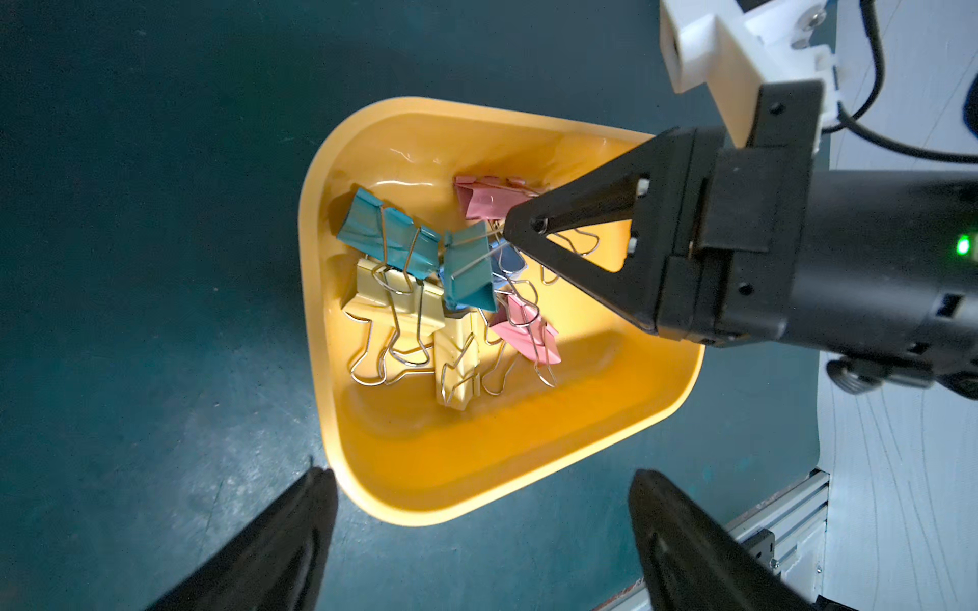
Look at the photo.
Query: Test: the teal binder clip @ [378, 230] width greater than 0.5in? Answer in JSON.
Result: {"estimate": true}
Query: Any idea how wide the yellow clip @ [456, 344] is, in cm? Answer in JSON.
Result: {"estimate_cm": 2.6}
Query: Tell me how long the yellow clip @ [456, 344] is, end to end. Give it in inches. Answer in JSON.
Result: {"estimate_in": 2.0}
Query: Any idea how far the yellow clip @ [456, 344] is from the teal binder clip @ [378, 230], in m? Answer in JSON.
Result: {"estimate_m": 0.071}
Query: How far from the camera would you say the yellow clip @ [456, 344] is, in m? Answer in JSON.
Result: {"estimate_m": 0.194}
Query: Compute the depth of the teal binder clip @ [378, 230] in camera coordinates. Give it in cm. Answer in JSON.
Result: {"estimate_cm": 17.5}
